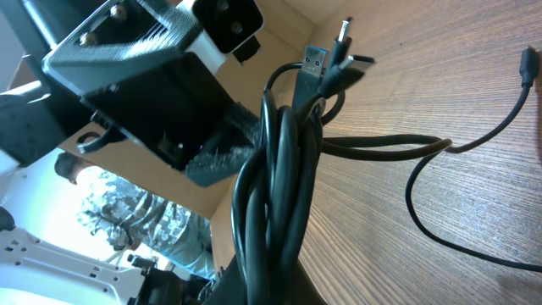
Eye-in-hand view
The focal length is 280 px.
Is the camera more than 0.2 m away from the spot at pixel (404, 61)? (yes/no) Yes
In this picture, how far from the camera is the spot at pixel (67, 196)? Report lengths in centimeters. 229.3 cm
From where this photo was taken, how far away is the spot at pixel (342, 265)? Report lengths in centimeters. 30.0 cm
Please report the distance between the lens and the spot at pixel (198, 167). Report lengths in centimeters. 17.7 cm
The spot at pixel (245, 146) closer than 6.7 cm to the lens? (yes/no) No
